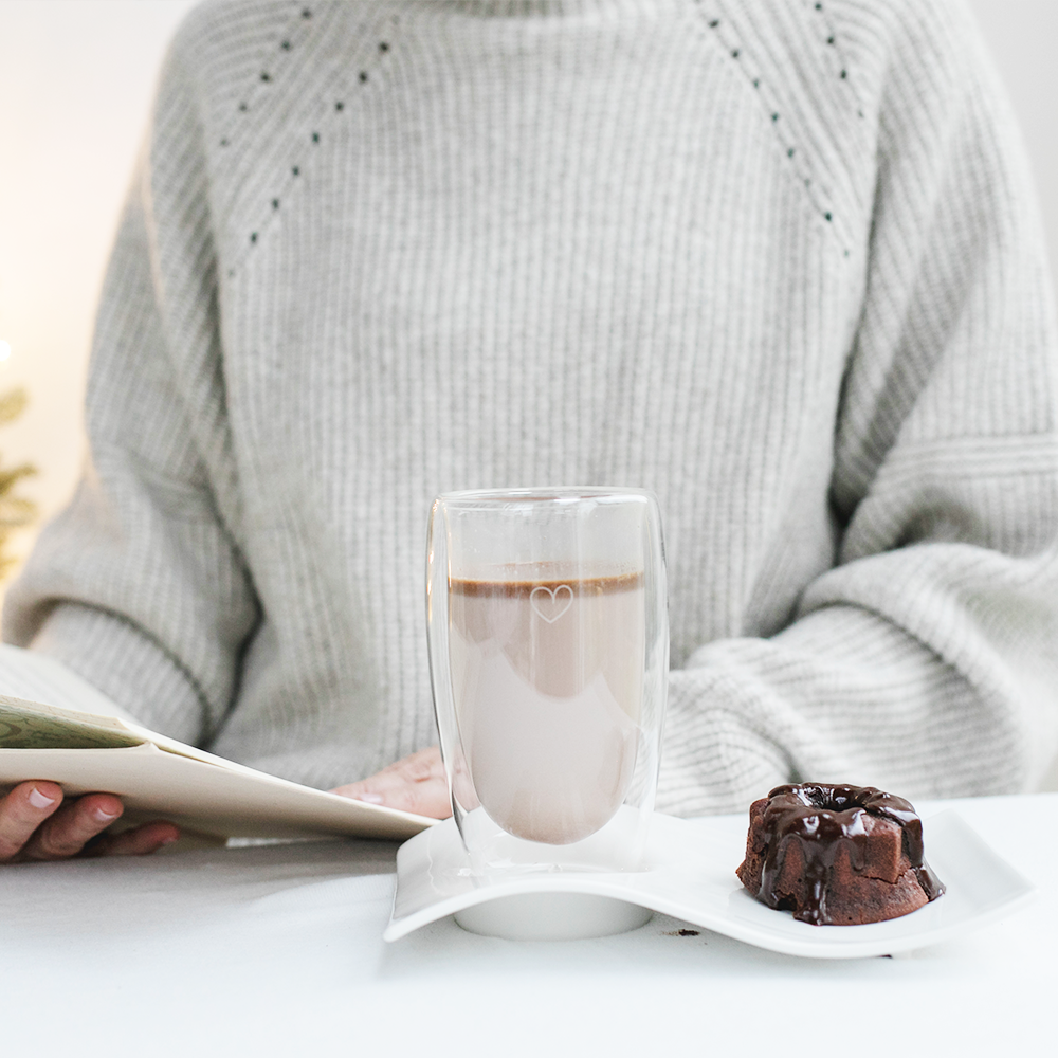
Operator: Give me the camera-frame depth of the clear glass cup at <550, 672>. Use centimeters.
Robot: About 57.8 cm.
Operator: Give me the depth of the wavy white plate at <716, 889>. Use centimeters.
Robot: About 55.8 cm.
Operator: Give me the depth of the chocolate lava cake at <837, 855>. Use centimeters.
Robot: About 53.3 cm.
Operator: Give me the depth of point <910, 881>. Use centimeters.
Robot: About 54.2 cm.
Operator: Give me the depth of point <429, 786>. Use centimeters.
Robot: About 74.4 cm.
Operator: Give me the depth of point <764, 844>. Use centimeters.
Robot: About 55.1 cm.
